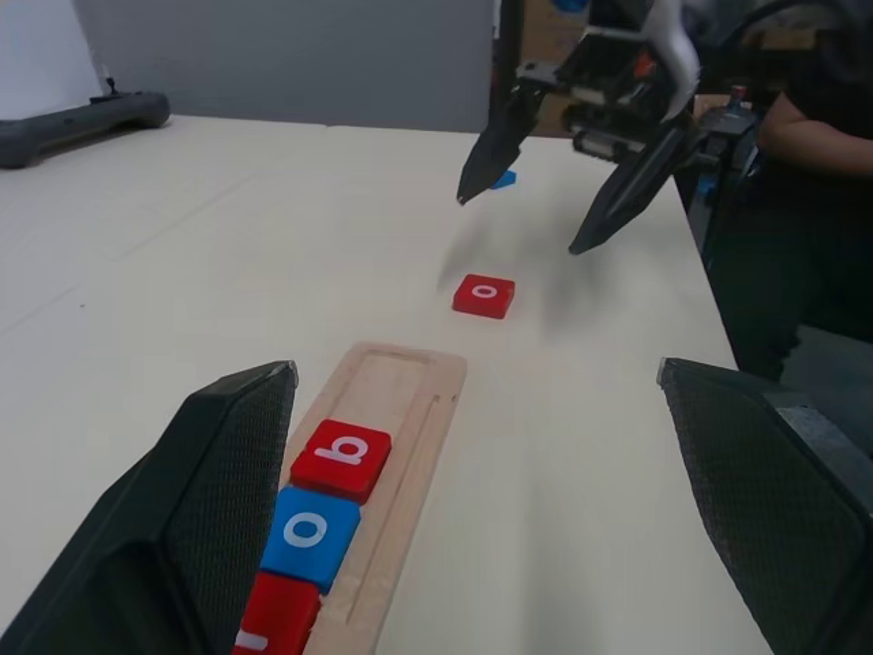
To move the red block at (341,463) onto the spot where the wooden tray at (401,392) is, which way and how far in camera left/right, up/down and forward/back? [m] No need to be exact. right: 0.02 / up: 0.02 / forward: 0.05
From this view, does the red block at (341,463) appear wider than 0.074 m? No
